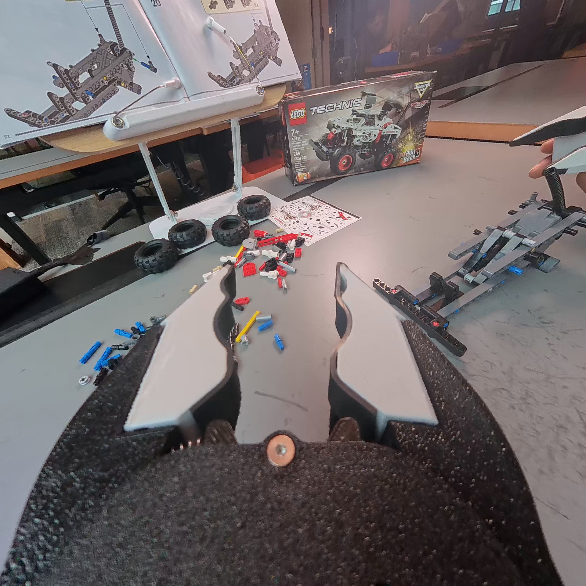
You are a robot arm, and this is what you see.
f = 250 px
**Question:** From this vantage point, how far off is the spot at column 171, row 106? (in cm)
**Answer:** It's roughly 28.5 cm from the lens.

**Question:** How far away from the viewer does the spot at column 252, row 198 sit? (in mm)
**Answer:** About 420 mm from the camera.

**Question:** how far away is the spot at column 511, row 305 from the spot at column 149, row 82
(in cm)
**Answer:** Just about 45.0 cm.

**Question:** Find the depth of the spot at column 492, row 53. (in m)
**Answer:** Roughly 3.083 m.

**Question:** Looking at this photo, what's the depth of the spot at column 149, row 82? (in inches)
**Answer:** Somewhere near 11.2 in.

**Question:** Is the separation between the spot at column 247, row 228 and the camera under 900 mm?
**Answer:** Yep.

